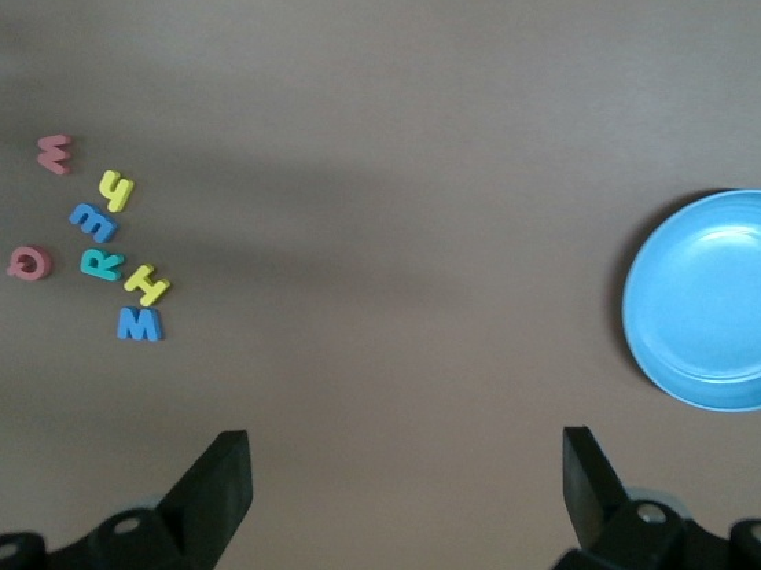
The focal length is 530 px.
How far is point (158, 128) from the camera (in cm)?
46.7
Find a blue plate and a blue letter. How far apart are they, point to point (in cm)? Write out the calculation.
Blue plate: pixel (743, 295), depth ≈ 46.8 cm
Blue letter: pixel (139, 323), depth ≈ 49.6 cm
Gap in the image plane ≈ 55.3 cm
Depth gap = 49.6 - 46.8 = 2.8 cm
Distance = √(gap in the image plane² + depth gap²) = √(55.3² + 2.8²) = 55.4 cm
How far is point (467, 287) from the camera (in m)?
0.48
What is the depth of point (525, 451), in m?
0.51
